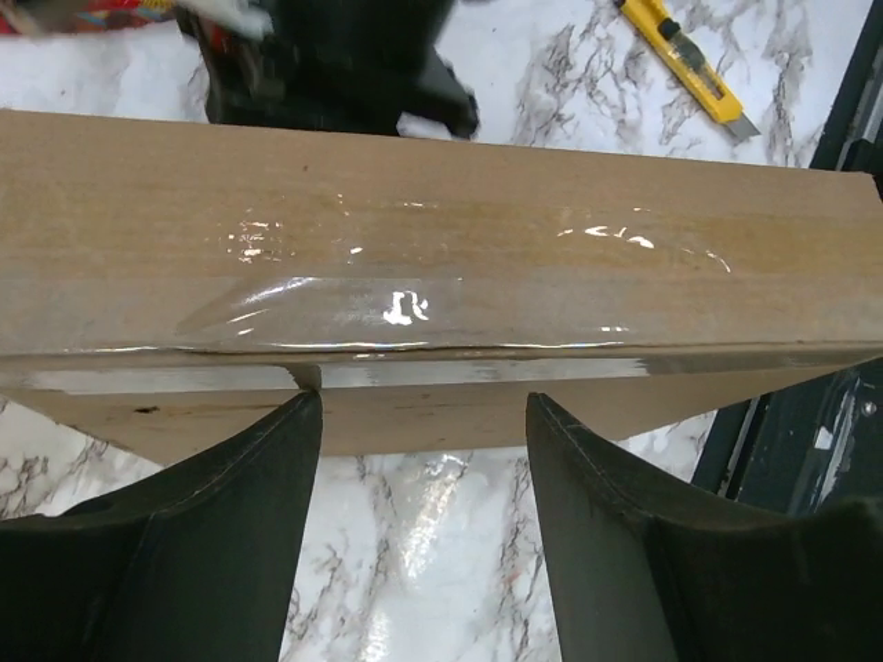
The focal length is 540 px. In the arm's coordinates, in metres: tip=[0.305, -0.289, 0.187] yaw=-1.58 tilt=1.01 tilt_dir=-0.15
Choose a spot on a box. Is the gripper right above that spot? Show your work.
Box: at (197, 272)
Where the gripper would land: (420, 405)
Error right in the picture ≈ -0.054 m
Error up in the picture ≈ 0.030 m
Picture right, in the arm's axes = (cos(yaw), sin(yaw)) = (cos(-1.58), sin(-1.58)) = (-0.009, -1.000)
Picture up, in the arm's axes = (-sin(yaw), cos(yaw)) = (1.000, -0.009)
Move = error right × picture right + error up × picture up = -0.054 × (-0.009, -1.000) + 0.030 × (1.000, -0.009) = (0.030, 0.054) m
Target = tip + move = (0.305, -0.289) + (0.030, 0.054) = (0.335, -0.235) m
Length of the move = √(0.030² + 0.054²) = 0.062 m
Lined up (within 0.02 m)? 0.062 ≥ 0.02, so no
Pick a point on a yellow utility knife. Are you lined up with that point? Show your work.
Yellow utility knife: at (709, 90)
Where the gripper would land: (420, 405)
Error right in the picture ≈ 0.230 m
Error up in the picture ≈ 0.216 m
Picture right, in the arm's axes = (cos(yaw), sin(yaw)) = (cos(-1.58), sin(-1.58)) = (-0.009, -1.000)
Picture up, in the arm's axes = (-sin(yaw), cos(yaw)) = (1.000, -0.009)
Move = error right × picture right + error up × picture up = 0.230 × (-0.009, -1.000) + 0.216 × (1.000, -0.009) = (0.214, -0.232) m
Target = tip + move = (0.305, -0.289) + (0.214, -0.232) = (0.519, -0.521) m
Length of the move = √(0.214² + (-0.232)²) = 0.316 m
Lined up (within 0.02 m)? 0.316 ≥ 0.02, so no
